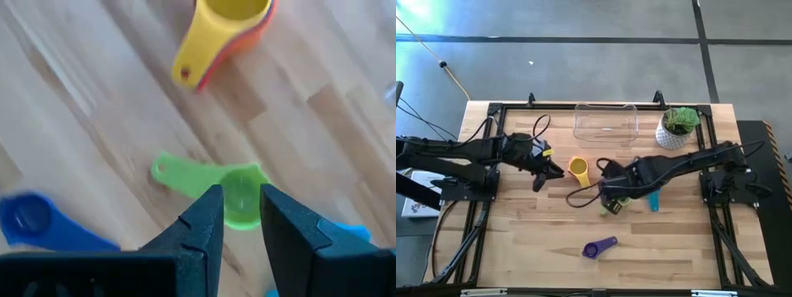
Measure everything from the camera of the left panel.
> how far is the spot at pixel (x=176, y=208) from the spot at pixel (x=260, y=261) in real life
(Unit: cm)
roughly 11.4 cm
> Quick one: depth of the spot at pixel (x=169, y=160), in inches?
11.6 in, roughly.
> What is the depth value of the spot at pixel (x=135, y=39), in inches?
The camera is 12.5 in from the spot at pixel (x=135, y=39).
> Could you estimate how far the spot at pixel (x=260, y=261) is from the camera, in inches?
Around 12.0 in.
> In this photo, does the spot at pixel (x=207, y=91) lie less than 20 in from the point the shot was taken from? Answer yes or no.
Yes.
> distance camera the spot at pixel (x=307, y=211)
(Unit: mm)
Roughly 78 mm from the viewpoint.
